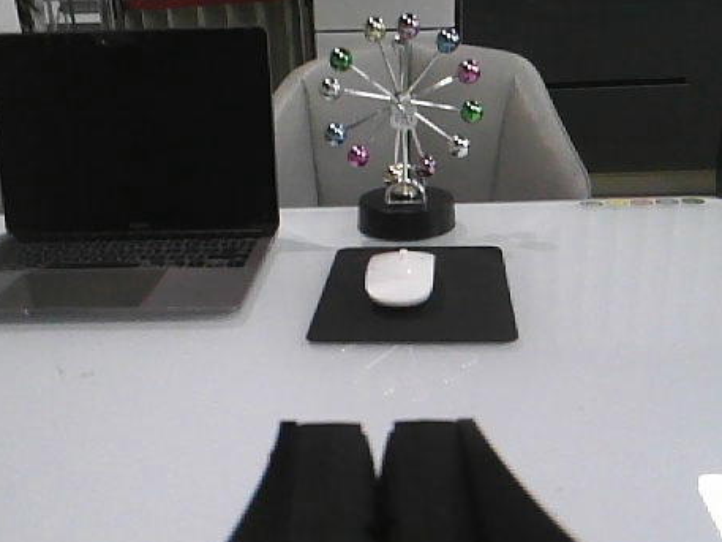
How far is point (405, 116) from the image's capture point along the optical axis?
0.772m

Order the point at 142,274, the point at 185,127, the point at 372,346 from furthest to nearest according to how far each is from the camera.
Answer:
the point at 185,127, the point at 142,274, the point at 372,346

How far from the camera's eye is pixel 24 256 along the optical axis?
0.770 metres

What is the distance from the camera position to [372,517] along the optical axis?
95mm

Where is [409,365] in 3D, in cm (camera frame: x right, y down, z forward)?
(3.5, 6.8, 55.4)

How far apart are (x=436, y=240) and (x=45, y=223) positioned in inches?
16.53

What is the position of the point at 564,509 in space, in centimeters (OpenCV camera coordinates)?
(10.6, 12.4, 40.6)

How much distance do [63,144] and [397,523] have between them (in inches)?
31.81

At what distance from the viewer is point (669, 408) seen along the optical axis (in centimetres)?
48.8

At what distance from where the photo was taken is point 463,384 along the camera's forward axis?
1.732 ft

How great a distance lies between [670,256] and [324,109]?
1.620ft

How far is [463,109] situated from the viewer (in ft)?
2.620

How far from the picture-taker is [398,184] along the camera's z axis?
0.808 meters

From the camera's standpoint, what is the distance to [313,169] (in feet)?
3.370

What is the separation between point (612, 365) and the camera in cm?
54.0

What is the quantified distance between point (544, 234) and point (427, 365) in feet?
0.971

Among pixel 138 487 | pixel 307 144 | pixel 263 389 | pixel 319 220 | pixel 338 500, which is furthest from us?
pixel 307 144

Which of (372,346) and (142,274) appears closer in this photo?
(372,346)

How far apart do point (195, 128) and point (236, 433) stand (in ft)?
1.364

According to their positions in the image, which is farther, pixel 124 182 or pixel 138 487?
pixel 124 182

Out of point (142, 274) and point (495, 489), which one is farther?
point (142, 274)

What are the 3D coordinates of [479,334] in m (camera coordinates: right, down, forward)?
(0.090, 0.048, 0.591)

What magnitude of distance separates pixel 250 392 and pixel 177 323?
13.7cm
